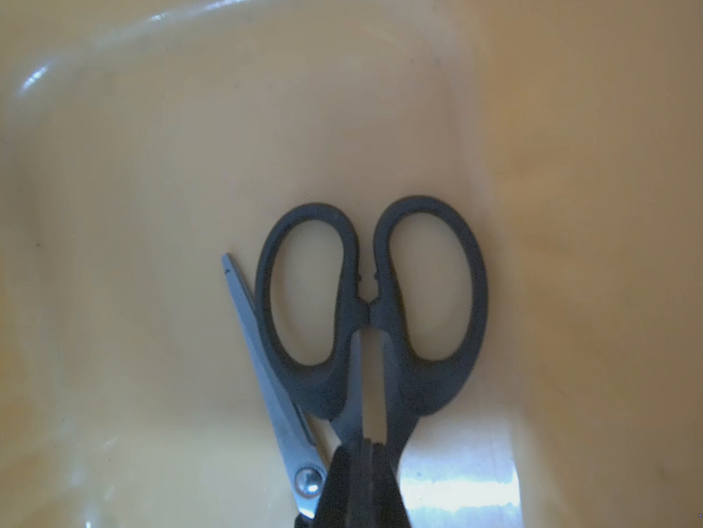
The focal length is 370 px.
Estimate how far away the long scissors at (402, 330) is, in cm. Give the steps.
Physical size: about 6.5 cm
Opposite edges: (258, 376), (487, 304)
Size in pixels = sqrt((487 - 258)^2 + (376 - 304)^2) = 240 px
Distance = focal length * physical size / size in pixels = 370 * 6.5 / 240 = 10.0 cm
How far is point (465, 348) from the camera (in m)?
0.097
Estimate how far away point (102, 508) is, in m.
0.116
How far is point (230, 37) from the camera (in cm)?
9.4
